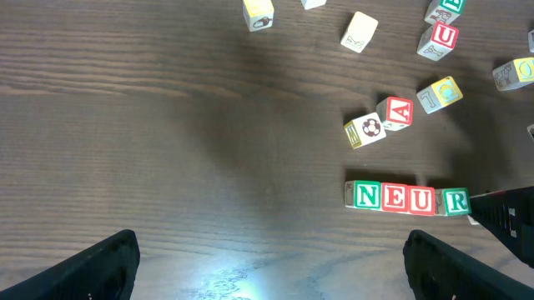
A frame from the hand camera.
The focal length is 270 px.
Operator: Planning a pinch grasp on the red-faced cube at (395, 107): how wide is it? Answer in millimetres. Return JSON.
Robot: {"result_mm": 37}
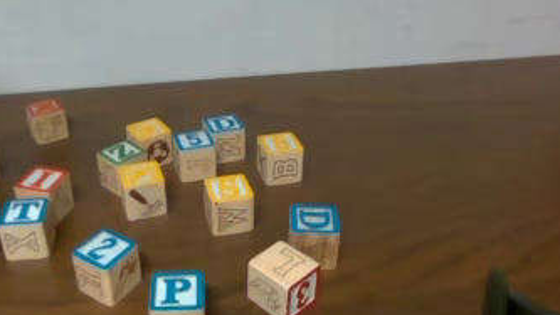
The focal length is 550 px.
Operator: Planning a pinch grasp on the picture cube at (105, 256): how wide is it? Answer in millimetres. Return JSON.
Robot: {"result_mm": 44}
